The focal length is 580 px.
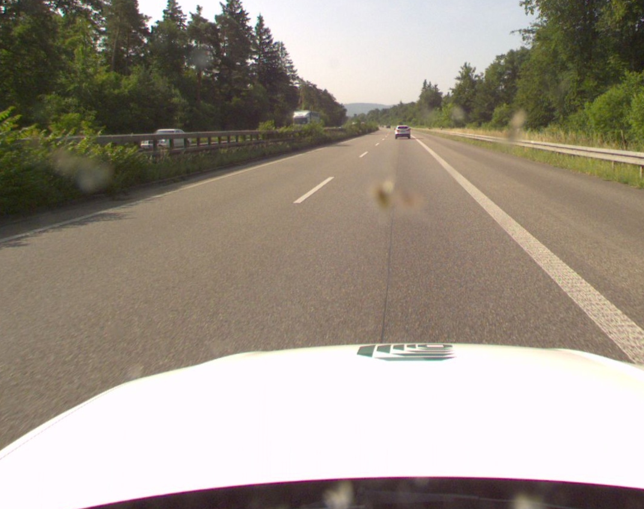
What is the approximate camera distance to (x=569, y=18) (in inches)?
2142

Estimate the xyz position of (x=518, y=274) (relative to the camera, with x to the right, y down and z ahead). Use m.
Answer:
(1.96, 0.19, 5.76)

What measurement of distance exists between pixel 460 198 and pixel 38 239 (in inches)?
285

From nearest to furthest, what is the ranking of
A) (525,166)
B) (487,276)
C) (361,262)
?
(487,276) < (361,262) < (525,166)

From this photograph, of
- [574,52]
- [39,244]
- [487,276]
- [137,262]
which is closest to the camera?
[487,276]

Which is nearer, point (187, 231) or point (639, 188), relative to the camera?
point (187, 231)

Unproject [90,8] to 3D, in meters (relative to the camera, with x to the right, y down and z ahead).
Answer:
(-22.18, -23.40, 55.88)

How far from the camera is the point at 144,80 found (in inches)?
2884

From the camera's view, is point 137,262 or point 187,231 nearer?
point 137,262

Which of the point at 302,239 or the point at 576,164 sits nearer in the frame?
the point at 302,239

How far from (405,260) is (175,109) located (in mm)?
77502

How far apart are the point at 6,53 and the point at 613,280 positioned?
208ft

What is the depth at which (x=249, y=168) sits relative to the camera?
72.1 ft

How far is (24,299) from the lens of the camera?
5.87 meters

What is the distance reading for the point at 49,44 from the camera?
4905 cm

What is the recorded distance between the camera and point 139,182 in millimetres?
15693

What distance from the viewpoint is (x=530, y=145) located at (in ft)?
85.7

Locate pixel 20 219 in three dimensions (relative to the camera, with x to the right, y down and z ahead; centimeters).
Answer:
(-513, -70, 1098)

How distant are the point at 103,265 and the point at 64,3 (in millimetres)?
52802

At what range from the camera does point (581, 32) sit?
181 feet

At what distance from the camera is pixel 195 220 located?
10068 millimetres

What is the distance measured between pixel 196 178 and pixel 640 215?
12968mm

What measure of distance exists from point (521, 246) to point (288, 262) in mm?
2779
